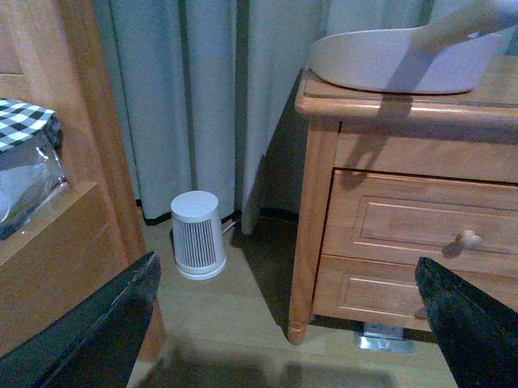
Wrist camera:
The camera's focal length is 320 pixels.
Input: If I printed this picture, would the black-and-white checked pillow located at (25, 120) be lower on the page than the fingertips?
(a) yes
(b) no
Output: (b) no
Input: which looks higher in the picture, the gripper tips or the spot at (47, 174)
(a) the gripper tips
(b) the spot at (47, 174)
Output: (b) the spot at (47, 174)
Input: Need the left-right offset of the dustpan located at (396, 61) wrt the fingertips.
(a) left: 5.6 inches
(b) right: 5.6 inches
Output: (b) right: 5.6 inches
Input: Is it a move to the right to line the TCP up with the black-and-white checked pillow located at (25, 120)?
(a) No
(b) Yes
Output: (a) No
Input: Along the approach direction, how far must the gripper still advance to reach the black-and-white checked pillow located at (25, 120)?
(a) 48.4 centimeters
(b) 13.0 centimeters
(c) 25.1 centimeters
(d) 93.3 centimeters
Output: (c) 25.1 centimeters
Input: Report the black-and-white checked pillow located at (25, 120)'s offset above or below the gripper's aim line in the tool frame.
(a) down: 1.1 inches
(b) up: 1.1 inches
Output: (a) down: 1.1 inches
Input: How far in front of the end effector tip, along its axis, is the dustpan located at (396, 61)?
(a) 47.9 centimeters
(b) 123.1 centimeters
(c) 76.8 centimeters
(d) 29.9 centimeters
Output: (d) 29.9 centimeters
